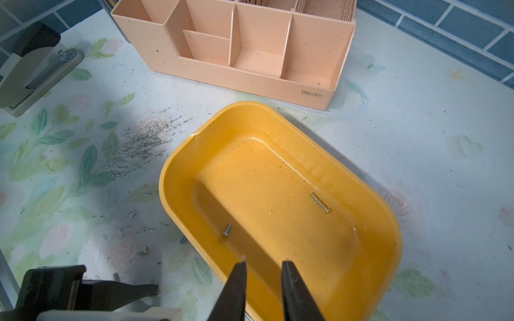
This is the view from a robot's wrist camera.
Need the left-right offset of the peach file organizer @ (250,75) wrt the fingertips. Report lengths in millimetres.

16 millimetres to the left

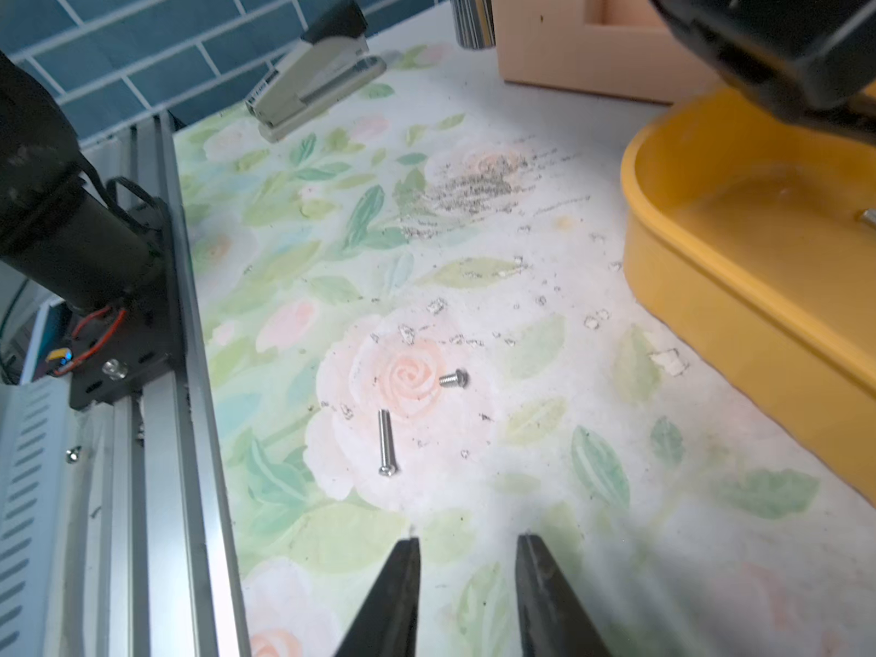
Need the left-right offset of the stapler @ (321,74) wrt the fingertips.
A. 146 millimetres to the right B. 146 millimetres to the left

B

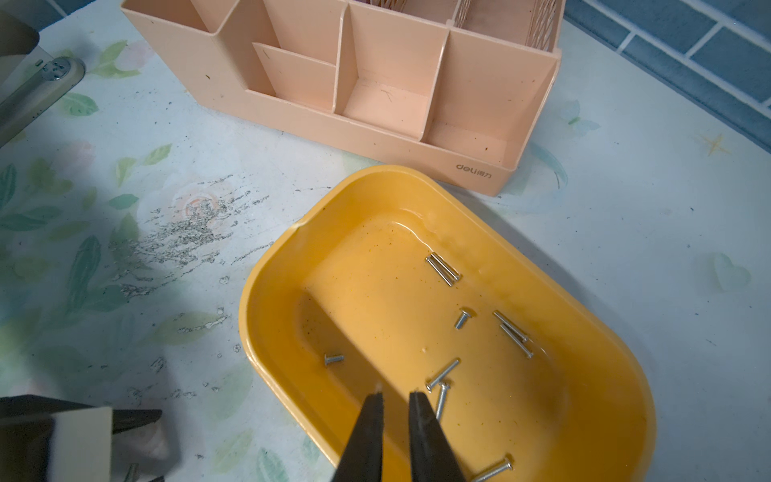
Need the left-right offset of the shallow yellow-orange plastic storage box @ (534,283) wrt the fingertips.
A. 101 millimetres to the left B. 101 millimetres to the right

B

